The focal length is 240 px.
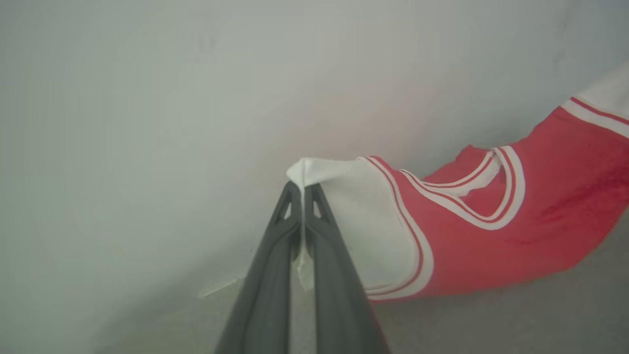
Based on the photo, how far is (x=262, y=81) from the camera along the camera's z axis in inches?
13.04

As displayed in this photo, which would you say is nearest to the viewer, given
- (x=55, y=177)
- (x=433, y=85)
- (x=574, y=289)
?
(x=574, y=289)

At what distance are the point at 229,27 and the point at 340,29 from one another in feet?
0.48

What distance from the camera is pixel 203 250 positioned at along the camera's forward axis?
1.499 ft

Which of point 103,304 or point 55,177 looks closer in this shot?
point 55,177

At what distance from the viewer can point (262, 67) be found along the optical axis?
321 mm

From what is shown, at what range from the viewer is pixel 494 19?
0.38 meters

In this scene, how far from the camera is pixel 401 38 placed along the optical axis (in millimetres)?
353

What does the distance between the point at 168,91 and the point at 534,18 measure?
60.8 cm

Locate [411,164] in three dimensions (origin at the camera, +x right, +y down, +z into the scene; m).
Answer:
(0.203, -0.009, 0.491)

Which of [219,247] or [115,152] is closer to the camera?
[115,152]

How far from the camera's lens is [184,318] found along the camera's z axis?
0.975 feet

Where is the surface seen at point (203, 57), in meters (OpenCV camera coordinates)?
(-0.137, -0.141, 0.297)

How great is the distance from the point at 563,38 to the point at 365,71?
0.43 meters

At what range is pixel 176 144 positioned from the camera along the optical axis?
1.125 feet

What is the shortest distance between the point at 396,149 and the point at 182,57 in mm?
377

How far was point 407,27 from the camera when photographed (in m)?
0.35

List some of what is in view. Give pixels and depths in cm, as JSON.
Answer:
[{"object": "pale wall", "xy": [196, 98], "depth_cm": 31.9}]
